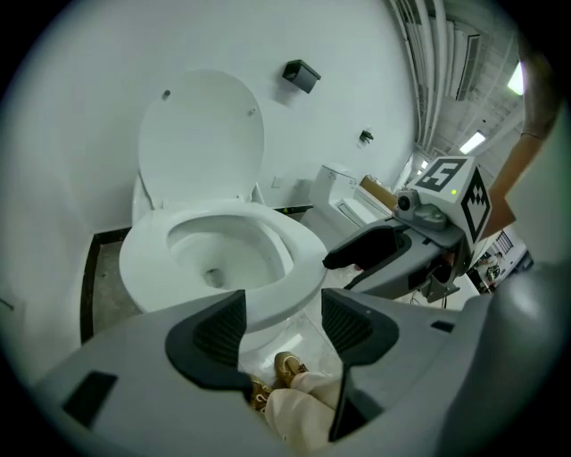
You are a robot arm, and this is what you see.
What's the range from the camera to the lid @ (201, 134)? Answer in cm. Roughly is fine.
30 cm.
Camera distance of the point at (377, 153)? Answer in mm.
1725 mm.
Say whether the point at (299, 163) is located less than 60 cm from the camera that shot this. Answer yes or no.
No.
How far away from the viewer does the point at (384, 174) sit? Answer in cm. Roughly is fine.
264 cm.
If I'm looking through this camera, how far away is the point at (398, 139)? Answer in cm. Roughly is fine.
190 cm.
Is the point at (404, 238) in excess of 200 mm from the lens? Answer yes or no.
No.
